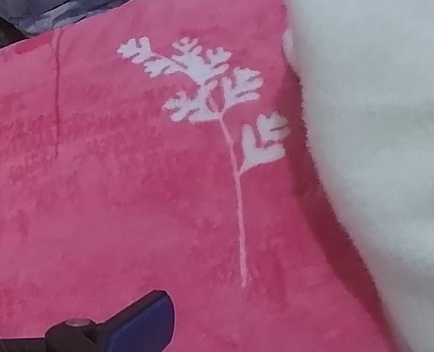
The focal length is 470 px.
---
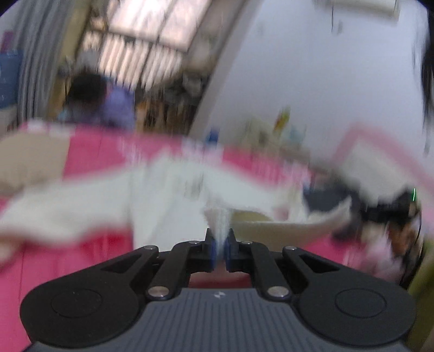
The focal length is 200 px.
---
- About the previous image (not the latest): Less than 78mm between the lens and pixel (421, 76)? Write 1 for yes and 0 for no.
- 0
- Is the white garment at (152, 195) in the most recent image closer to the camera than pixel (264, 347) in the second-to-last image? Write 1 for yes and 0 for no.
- 0
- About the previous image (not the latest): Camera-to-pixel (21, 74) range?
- about 389mm
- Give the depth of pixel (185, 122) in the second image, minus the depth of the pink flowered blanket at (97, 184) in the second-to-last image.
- 1869mm
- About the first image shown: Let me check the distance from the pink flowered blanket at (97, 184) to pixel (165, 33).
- about 161mm
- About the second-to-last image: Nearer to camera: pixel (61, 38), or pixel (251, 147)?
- pixel (251, 147)
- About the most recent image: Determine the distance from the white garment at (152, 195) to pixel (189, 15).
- about 3347mm
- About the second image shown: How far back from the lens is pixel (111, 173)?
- about 452mm
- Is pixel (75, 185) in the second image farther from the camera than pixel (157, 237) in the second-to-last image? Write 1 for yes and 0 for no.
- 1
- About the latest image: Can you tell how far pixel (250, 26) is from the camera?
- about 1390mm
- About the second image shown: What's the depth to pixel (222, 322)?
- about 45mm
